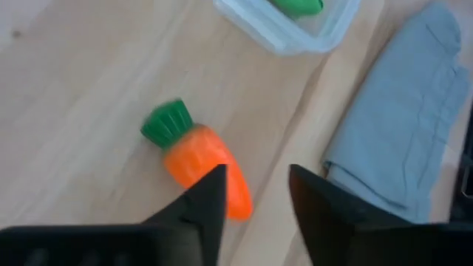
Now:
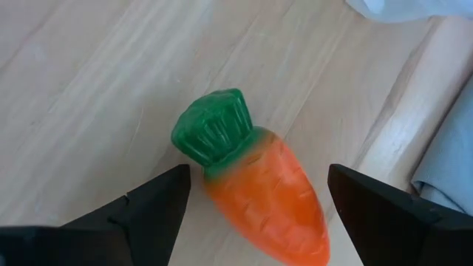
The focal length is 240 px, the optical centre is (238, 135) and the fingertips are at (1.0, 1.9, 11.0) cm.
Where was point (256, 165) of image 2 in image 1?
[190, 141]
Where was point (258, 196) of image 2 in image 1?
[191, 160]
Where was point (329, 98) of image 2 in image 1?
[253, 106]
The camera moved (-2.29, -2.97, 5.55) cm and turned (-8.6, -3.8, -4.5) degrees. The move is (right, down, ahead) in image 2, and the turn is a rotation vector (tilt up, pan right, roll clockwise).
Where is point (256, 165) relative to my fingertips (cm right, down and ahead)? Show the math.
Match in image 1: (190, 141)
Lens distortion: small
Corrected for the turn = (190, 141) rotated by (8.6, 3.8, 4.5) degrees = (207, 102)
Shift in y = 102 - 165 = -63 px
Pixels from centre = 102 - 135 = -33 px
Depth = (focal length · move down - pixels from centre · move ahead) / shift = (240 · (-2.97) - (-33) · 5.55) / (-63) = (-712.8 - (-183.15)) / (-63) = -529.65 / (-63) = 8.4 cm
Right of the camera = (x - centre x) · depth / focal length = (256 - 238) · 8.4 / 240 = 0.6 cm
Down from the camera = (y - centre y) · depth / focal length = (165 - 135) · 8.4 / 240 = 1.1 cm
Offset = (right, down, depth) - fingertips = (0.6, 1.1, 8.4) - (1.0, 1.9, 11.0) = (-0.4, -0.8, -2.6) cm
Between the fingers? maybe
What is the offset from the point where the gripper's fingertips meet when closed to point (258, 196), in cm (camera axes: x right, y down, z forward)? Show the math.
Match in image 1: (191, 160)
Lens distortion: small
Corrected for the turn = (191, 160) rotated by (8.6, 3.8, 4.5) degrees = (207, 121)
Shift in y = 121 - 196 = -75 px
Pixels from centre = 121 - 135 = -14 px
Depth = (focal length · move down - pixels from centre · move ahead) / shift = (240 · (-2.97) - (-14) · 5.55) / (-75) = (-712.8 - (-77.7)) / (-75) = -635.1 / (-75) = 8.5 cm
Right of the camera = (x - centre x) · depth / focal length = (258 - 238) · 8.5 / 240 = 0.7 cm
Down from the camera = (y - centre y) · depth / focal length = (196 - 135) · 8.5 / 240 = 2.2 cm
Offset = (right, down, depth) - fingertips = (0.7, 2.2, 8.5) - (1.0, 1.9, 11.0) = (-0.3, 0.3, -2.5) cm
Between the fingers? yes
